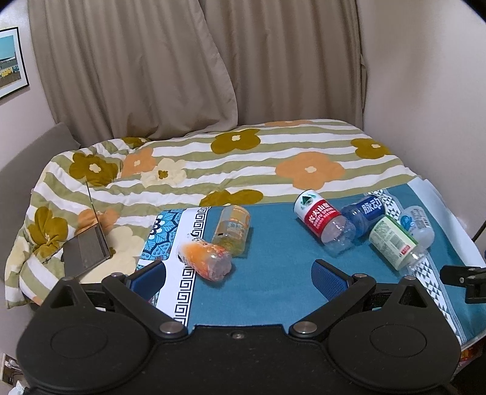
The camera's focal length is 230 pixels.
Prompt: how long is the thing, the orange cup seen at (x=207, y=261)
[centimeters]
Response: 8.7

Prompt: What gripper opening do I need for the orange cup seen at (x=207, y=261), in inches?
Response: 2.2

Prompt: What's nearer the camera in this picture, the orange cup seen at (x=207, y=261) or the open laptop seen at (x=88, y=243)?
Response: orange cup

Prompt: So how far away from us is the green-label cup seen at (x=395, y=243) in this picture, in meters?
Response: 0.308

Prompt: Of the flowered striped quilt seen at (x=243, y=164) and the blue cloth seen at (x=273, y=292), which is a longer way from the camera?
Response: flowered striped quilt

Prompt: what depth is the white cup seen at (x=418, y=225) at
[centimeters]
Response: 32.0

